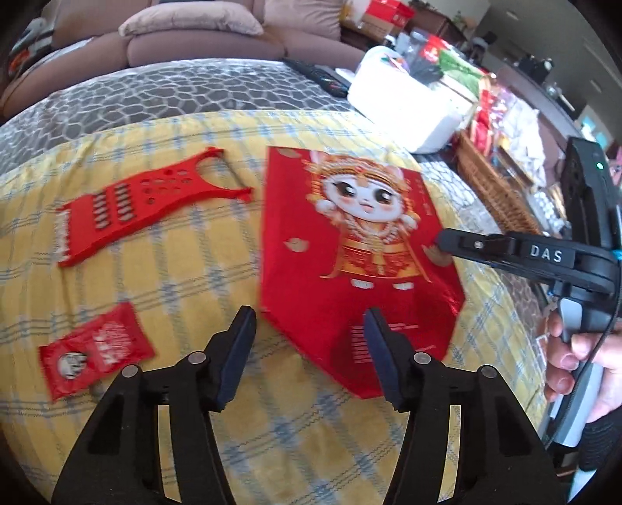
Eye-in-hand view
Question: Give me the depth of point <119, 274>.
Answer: Point <119, 274> appears at a camera distance of 10.7 cm.

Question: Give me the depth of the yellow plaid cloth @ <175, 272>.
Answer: The yellow plaid cloth @ <175, 272> appears at a camera distance of 12.2 cm.

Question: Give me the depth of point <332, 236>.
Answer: Point <332, 236> appears at a camera distance of 14.9 cm.

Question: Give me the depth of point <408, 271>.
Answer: Point <408, 271> appears at a camera distance of 15.3 cm.

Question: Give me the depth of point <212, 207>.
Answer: Point <212, 207> appears at a camera distance of 15.5 cm.

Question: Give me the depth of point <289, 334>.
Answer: Point <289, 334> appears at a camera distance of 11.2 cm.

